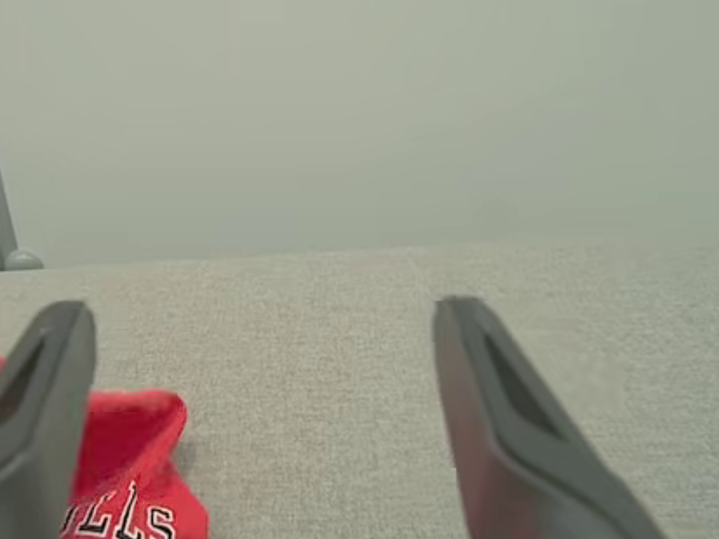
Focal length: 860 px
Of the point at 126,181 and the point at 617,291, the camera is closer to the point at 617,291.
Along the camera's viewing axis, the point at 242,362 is 0.380 m out.
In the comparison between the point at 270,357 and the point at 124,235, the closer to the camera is the point at 270,357.
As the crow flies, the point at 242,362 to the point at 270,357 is 0.013 m.
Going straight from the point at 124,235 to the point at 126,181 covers 0.055 m.
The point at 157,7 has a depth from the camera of 0.703 m.
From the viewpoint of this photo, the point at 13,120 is 0.742 m away.
